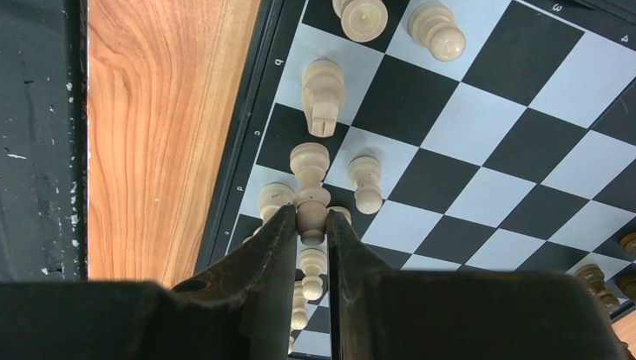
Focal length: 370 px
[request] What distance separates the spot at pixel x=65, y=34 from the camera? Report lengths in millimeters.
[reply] 160
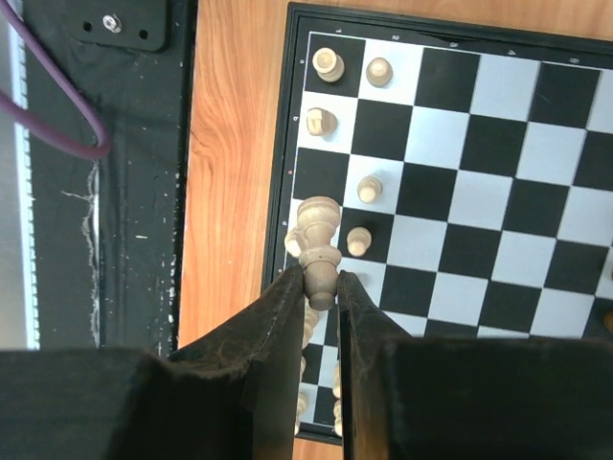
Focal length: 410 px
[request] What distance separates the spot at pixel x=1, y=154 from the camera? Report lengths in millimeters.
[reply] 332
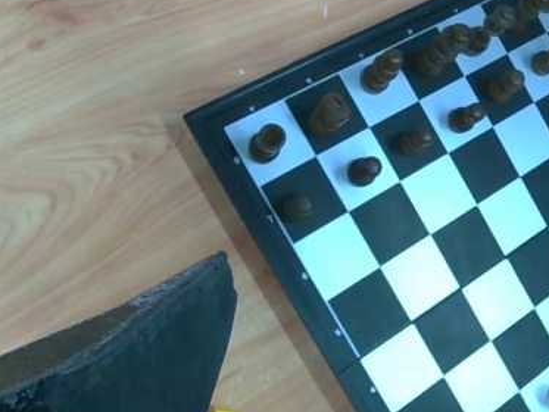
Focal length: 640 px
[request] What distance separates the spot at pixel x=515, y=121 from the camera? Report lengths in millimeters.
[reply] 375
